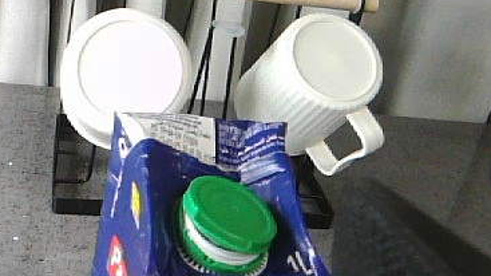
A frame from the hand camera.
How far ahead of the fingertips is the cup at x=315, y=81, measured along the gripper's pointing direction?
31.8 centimetres
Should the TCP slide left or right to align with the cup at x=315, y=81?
right
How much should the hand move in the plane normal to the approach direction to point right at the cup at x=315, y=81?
10.9 centimetres right; 9.4 centimetres down
